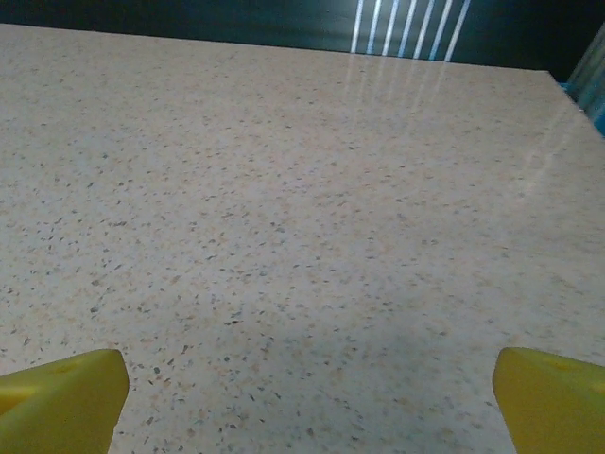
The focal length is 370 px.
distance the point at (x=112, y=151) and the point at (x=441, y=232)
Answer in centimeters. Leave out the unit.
25.0
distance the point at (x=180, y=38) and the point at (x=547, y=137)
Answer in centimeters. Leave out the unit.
40.2
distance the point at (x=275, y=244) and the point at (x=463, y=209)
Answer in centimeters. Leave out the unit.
13.9
